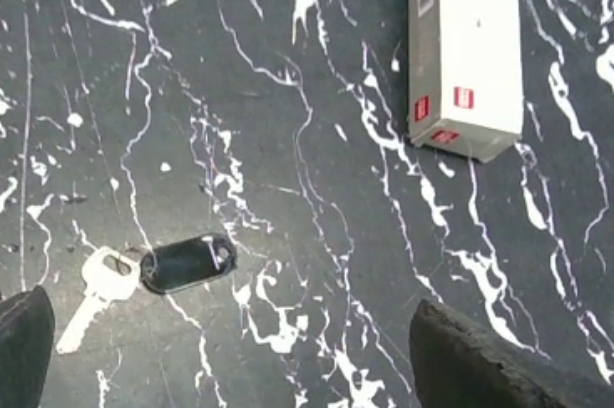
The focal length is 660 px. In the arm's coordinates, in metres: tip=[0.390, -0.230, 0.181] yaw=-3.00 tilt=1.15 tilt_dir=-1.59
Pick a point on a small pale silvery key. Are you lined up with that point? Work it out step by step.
Small pale silvery key: at (107, 285)
Spot straight below the gripper: (110, 350)
Offset right in the image ≈ -0.003 m
Offset up in the image ≈ 0.029 m
Image right, in the arm's axes = (cos(yaw), sin(yaw)) = (cos(-3.00), sin(-3.00)) = (-0.990, -0.141)
Image up, in the arm's axes = (-sin(yaw), cos(yaw)) = (0.141, -0.990)
Move = offset right × image right + offset up × image up = -0.003 × (-0.990, -0.141) + 0.029 × (0.141, -0.990) = (0.007, -0.028) m
Target = tip + move = (0.390, -0.230) + (0.007, -0.028) = (0.397, -0.258) m
Length of the move = √(0.007² + (-0.028)²) = 0.029 m
Lined up (within 0.02 m)? 0.029 ≥ 0.02, so no
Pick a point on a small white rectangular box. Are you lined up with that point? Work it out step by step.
Small white rectangular box: at (465, 51)
Spot straight below the gripper: (110, 350)
Offset right in the image ≈ 0.177 m
Offset up in the image ≈ 0.164 m
Image right, in the arm's axes = (cos(yaw), sin(yaw)) = (cos(-3.00), sin(-3.00)) = (-0.990, -0.141)
Image up, in the arm's axes = (-sin(yaw), cos(yaw)) = (0.141, -0.990)
Move = offset right × image right + offset up × image up = 0.177 × (-0.990, -0.141) + 0.164 × (0.141, -0.990) = (-0.152, -0.187) m
Target = tip + move = (0.390, -0.230) + (-0.152, -0.187) = (0.238, -0.417) m
Length of the move = √((-0.152)² + (-0.187)²) = 0.241 m
Lined up (within 0.02 m)? 0.241 ≥ 0.02, so no
